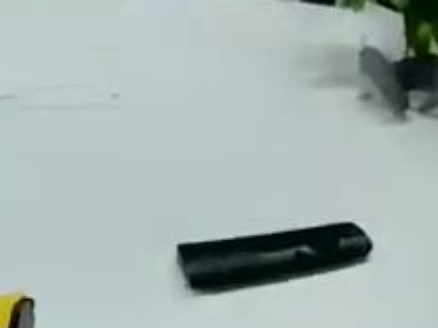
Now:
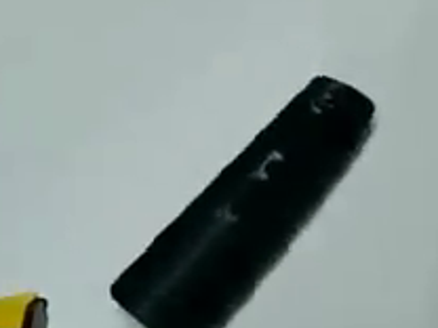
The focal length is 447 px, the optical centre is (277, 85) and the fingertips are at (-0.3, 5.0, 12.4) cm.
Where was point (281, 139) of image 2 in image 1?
[312, 241]
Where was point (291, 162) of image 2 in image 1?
[309, 250]
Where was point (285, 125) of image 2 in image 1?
[317, 235]
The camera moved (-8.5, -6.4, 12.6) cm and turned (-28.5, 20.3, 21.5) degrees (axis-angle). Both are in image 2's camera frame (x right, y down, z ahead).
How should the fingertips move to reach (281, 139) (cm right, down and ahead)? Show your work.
Match in image 1: (312, 241)
Lens distortion: small
Without the rotation = (312, 241) rotated by (28.5, -20.3, -21.5) degrees = (165, 23)
Shift in x = 165 − 281 = -116 px
Pixels from centre = 165 − 277 = -112 px
Depth = (focal length × move right − pixels from centre × move ahead) / shift = (447 × (-8.5) − (-112) × 12.6) / (-116) = (-3799.5 − (-1411.2)) / (-116) = -2388.3 / (-116) = 20.6 cm
Right of the camera = (x − centre x) × depth / focal length = (281 − 277) × 20.6 / 447 = 0.2 cm
Down from the camera = (y − centre y) × depth / focal length = (139 − 85) × 20.6 / 447 = 2.5 cm
Offset = (right, down, depth) − fingertips = (0.2, 2.5, 20.6) − (-0.3, 5.0, 12.4) = (0.5, -2.5, 8.2) cm
Between the fingers? no
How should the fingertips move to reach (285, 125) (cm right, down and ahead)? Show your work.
Match in image 1: (317, 235)
Lens distortion: small
Without the rotation = (317, 235) rotated by (28.5, -20.3, -21.5) degrees = (168, 16)
Shift in x = 168 − 285 = -117 px
Pixels from centre = 168 − 277 = -109 px
Depth = (focal length × move right − pixels from centre × move ahead) / shift = (447 × (-8.5) − (-109) × 12.6) / (-117) = (-3799.5 − (-1373.4)) / (-117) = -2426.1 / (-117) = 20.7 cm
Right of the camera = (x − centre x) × depth / focal length = (285 − 277) × 20.7 / 447 = 0.4 cm
Down from the camera = (y − centre y) × depth / focal length = (125 − 85) × 20.7 / 447 = 1.9 cm
Offset = (right, down, depth) − fingertips = (0.4, 1.9, 20.7) − (-0.3, 5.0, 12.4) = (0.7, -3.1, 8.3) cm
Between the fingers? no
